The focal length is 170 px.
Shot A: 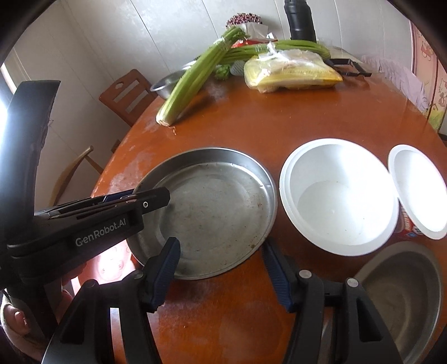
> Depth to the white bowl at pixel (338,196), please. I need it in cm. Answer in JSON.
{"estimate_cm": 15.1}
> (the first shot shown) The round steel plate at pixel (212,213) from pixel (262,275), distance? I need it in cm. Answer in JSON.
{"estimate_cm": 7.4}
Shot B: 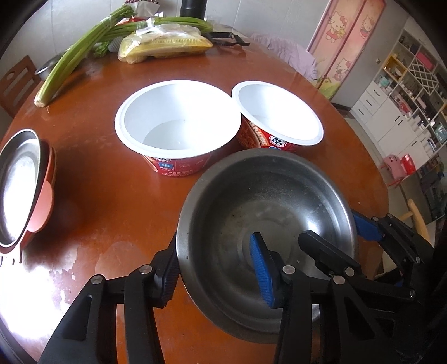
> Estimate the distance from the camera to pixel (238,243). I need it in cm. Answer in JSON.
{"estimate_cm": 14.0}
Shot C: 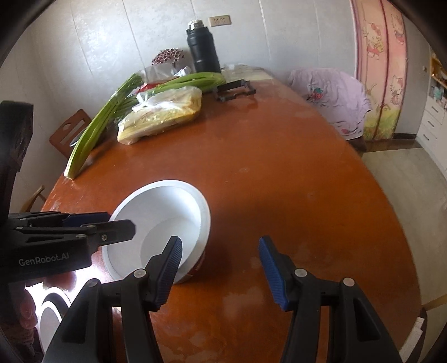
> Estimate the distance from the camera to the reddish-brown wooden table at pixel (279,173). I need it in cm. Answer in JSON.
{"estimate_cm": 21.3}
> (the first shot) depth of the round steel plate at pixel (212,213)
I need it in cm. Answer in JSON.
{"estimate_cm": 15.2}
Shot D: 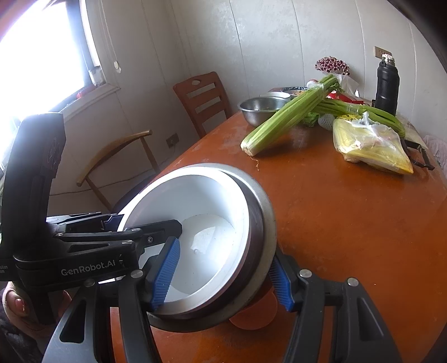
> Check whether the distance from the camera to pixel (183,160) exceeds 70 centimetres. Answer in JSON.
{"estimate": false}
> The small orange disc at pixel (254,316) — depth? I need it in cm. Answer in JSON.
{"estimate_cm": 12.6}
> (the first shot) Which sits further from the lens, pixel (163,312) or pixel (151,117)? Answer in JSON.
{"estimate": "pixel (151,117)"}
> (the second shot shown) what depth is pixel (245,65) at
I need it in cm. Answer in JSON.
{"estimate_cm": 32.3}
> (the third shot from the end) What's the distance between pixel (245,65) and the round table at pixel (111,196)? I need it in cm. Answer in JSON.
{"estimate_cm": 38.7}
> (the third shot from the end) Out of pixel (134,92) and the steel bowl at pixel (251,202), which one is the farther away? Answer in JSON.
{"estimate": "pixel (134,92)"}
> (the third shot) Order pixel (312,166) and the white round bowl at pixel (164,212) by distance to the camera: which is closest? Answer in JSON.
{"estimate": "white round bowl at pixel (164,212)"}
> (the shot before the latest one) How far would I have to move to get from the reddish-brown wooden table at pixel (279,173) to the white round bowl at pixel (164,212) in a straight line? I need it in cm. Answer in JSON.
{"estimate_cm": 14.9}
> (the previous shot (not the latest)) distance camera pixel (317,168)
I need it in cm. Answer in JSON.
{"estimate_cm": 20.5}
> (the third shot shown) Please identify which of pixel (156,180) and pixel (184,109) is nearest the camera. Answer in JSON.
{"estimate": "pixel (156,180)"}
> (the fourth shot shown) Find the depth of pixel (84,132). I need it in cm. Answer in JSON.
{"estimate_cm": 63.5}
